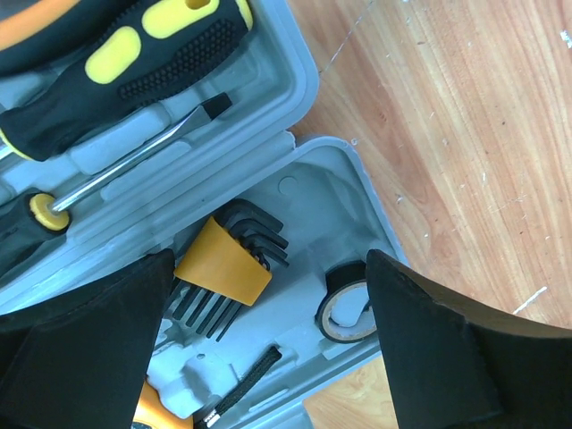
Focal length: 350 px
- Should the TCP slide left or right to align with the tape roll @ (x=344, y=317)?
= right
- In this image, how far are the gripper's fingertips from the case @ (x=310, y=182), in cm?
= 3.7
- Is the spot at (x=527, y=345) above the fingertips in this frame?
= No
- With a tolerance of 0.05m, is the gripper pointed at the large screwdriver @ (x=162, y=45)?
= No
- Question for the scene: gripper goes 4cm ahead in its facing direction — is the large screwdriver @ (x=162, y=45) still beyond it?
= No
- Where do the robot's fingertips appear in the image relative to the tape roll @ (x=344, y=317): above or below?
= Above
